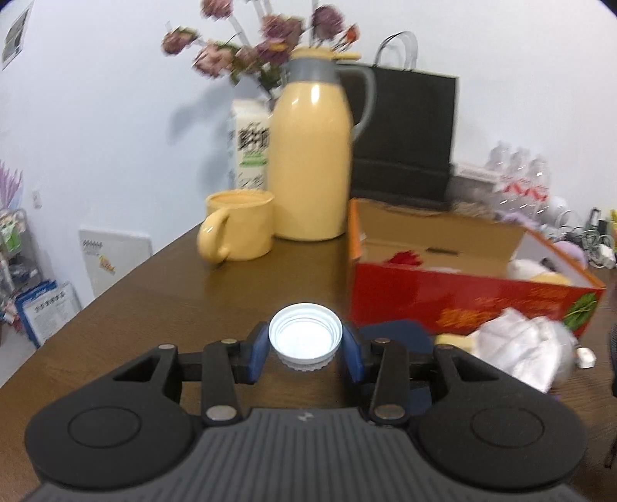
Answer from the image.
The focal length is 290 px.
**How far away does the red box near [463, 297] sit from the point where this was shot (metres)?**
0.227 m

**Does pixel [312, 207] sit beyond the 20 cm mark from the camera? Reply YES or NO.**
YES

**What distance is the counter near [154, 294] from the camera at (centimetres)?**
29.2 cm

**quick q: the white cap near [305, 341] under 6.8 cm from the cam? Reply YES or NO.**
NO

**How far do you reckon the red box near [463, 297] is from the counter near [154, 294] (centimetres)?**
31.7 cm

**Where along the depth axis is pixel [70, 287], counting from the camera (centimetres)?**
103.5 cm

